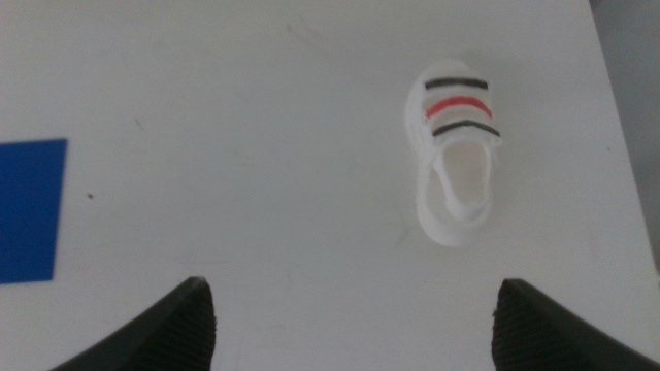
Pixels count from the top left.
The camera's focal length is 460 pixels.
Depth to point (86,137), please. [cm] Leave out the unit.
33.3
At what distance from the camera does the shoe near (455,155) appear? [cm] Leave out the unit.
27.0
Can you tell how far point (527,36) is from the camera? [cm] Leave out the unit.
34.7
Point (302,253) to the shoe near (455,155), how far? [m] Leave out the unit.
0.114
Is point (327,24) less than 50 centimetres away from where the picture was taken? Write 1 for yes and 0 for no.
1
